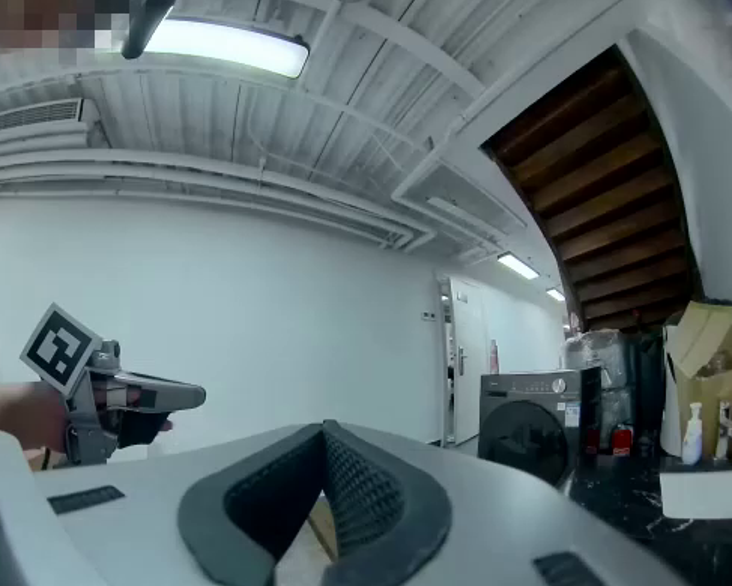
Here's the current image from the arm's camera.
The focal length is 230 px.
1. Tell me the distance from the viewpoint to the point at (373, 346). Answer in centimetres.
211.6 cm
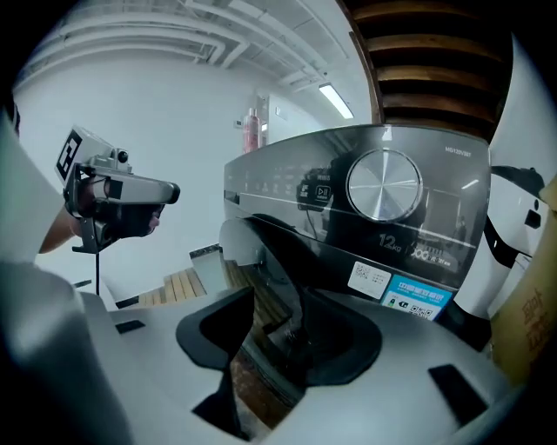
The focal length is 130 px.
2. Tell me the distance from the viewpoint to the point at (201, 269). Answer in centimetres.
119.0 cm
